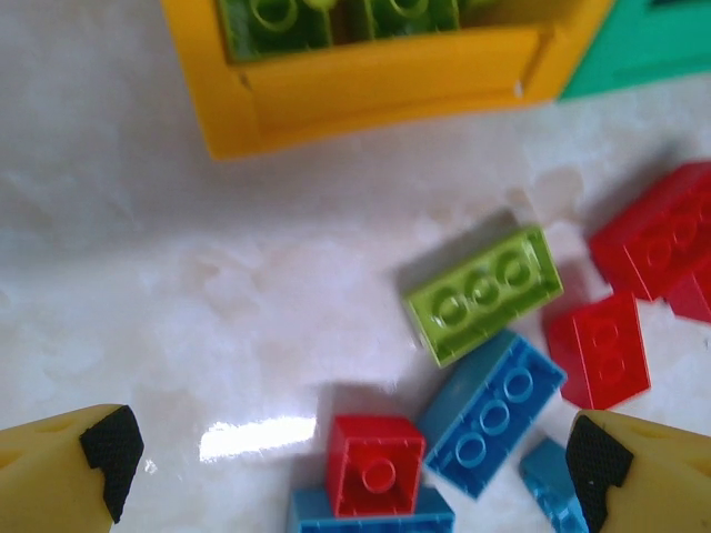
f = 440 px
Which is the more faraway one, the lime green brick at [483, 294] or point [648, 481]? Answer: The lime green brick at [483, 294], it's more distant.
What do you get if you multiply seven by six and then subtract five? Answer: Seven times six is 42, and subtracting five gives 37.
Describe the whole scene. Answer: Several toy building bricks in different colours lie scattered on a pale, marbled, shiny surface. At the top is part of a plastic container with more bricks inside, next to a green object. Two yellowish gripper fingers with black pads reach in from the lower left and right.
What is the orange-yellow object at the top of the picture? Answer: A plastic bin
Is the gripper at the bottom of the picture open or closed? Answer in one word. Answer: Open
